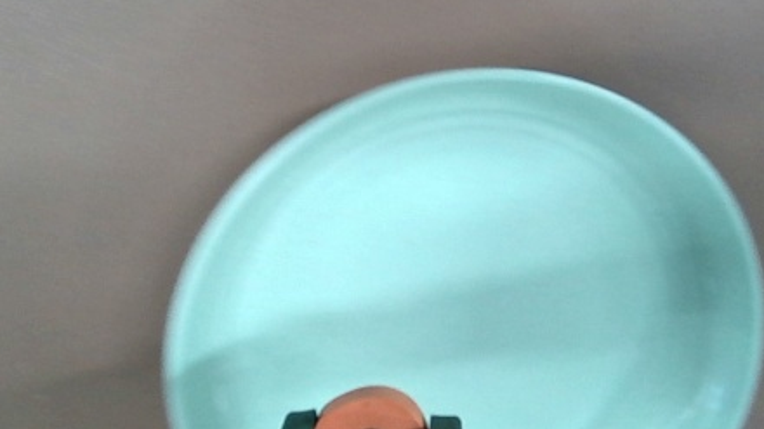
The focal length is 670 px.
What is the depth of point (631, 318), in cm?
24.2
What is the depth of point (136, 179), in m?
0.213
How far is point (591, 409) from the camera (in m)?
0.251
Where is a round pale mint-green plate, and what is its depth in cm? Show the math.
Position in the image: (499, 244)
Opposite edges: (188, 257), (762, 324)
Apparent size = sqrt((762 - 188)^2 + (324 - 257)^2) = 578 px
True size ≈ 18.8 cm
Distance = focal length * true size / apparent size = 670 * 18.8 / 578 = 21.8 cm
